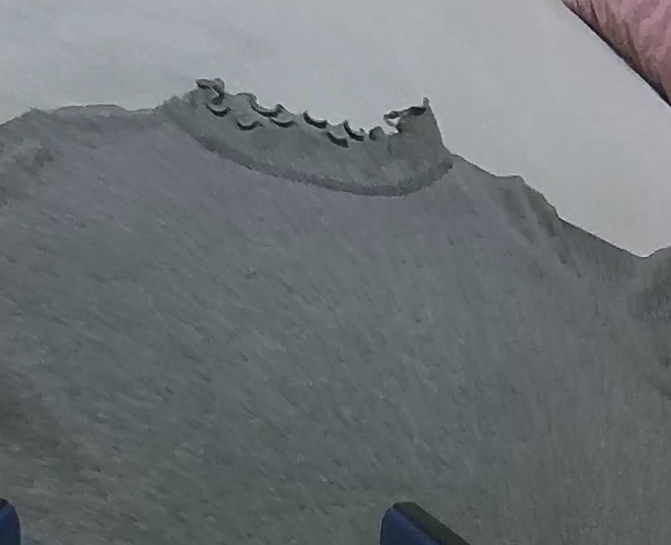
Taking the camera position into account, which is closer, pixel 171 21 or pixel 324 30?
pixel 171 21

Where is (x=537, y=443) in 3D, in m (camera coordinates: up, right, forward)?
(-0.065, 0.082, 0.260)

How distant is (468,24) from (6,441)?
0.575 metres

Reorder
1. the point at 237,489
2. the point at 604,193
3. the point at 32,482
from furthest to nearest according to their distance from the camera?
1. the point at 604,193
2. the point at 237,489
3. the point at 32,482

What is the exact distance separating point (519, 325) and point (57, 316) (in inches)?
7.90

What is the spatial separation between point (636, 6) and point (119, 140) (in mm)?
769

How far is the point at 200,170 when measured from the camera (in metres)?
0.301

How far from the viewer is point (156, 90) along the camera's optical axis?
0.339m

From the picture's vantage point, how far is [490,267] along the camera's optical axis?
33.2cm

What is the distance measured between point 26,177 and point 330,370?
14.1 centimetres

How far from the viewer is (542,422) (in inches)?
10.60

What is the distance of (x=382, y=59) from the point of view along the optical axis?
0.476 m

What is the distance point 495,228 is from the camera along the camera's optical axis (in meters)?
0.360

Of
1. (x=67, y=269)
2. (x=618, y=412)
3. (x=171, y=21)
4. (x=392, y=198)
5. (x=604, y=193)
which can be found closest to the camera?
(x=67, y=269)

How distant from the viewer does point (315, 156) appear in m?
0.343

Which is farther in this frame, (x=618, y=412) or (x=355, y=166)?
(x=355, y=166)

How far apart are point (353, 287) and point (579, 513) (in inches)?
5.04

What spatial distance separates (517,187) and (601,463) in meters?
0.178

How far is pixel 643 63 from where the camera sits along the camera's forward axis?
2.562ft

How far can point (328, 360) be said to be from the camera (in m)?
0.247

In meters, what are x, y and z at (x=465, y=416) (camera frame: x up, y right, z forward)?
(-0.053, 0.050, 0.254)

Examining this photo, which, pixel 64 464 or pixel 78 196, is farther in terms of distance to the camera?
pixel 78 196

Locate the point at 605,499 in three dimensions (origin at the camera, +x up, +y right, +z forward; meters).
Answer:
(-0.087, 0.113, 0.254)
